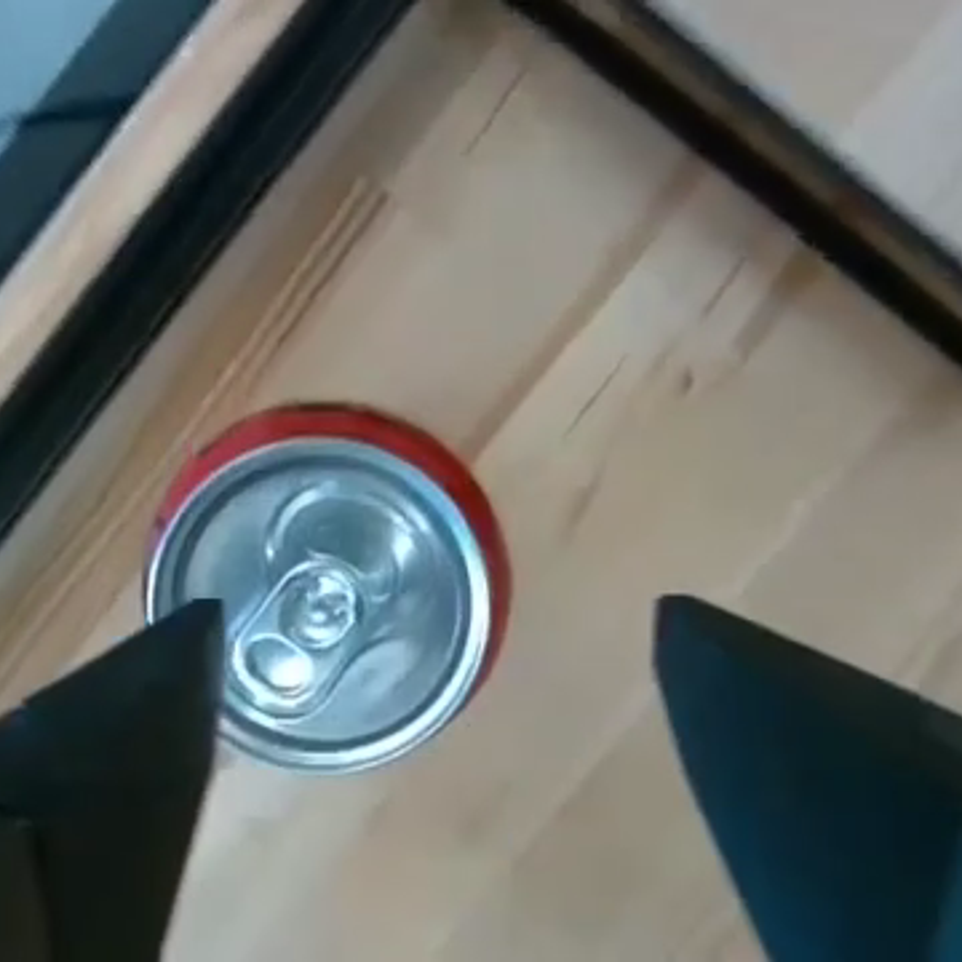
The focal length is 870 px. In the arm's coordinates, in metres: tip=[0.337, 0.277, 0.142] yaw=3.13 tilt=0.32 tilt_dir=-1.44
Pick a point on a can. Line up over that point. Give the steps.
Can: at (324, 519)
Spot straight below the gripper: (444, 614)
Gap right in the image ≈ -0.017 m
Gap up in the image ≈ 0.015 m
Image right, in the arm's axes = (cos(yaw), sin(yaw)) = (cos(3.13), sin(3.13)) = (-1.000, 0.012)
Image up, in the arm's axes = (-sin(yaw), cos(yaw)) = (-0.012, -1.000)
Move = gap right × image right + gap up × image up = -0.017 × (-1.000, 0.012) + 0.015 × (-0.012, -1.000) = (0.017, -0.015) m
New position = tip + move = (0.337, 0.277) + (0.017, -0.015) = (0.354, 0.262) m
Length of the move = √(0.017² + (-0.015)²) = 0.023 m
Lined up before the move (within 0.02 m)? 0.023 ≥ 0.02, so no
